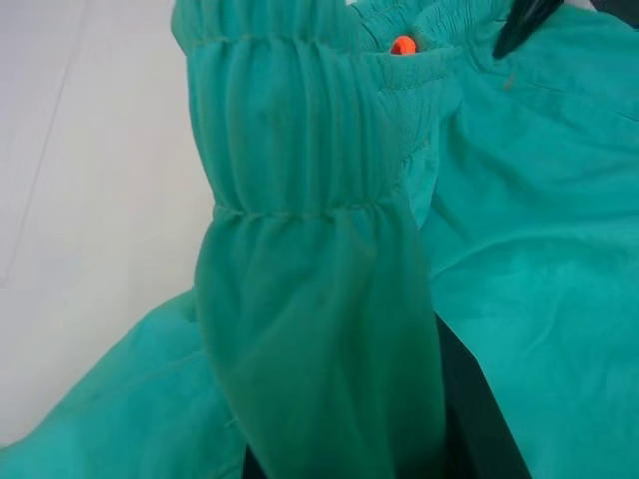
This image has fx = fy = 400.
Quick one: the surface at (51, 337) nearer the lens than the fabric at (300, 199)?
no
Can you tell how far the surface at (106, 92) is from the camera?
The surface at (106, 92) has a depth from the camera of 0.291 m.
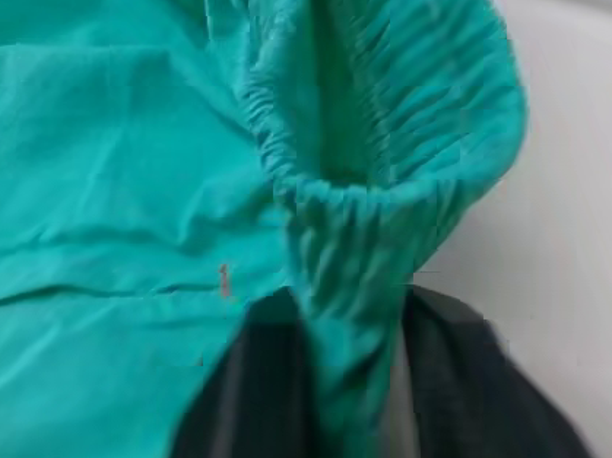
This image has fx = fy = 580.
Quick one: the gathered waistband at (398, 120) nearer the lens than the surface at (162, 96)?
yes
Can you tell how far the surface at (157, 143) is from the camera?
The surface at (157, 143) has a depth from the camera of 0.124 m.
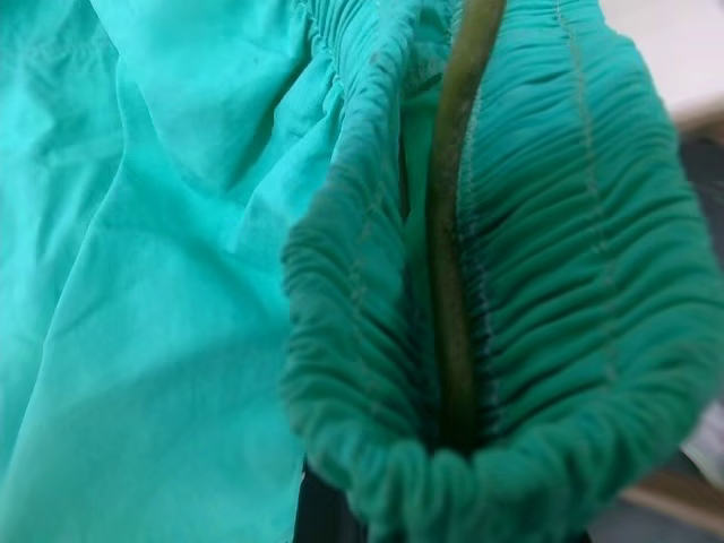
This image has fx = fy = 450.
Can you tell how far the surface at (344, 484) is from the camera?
The surface at (344, 484) has a depth from the camera of 0.057 m.
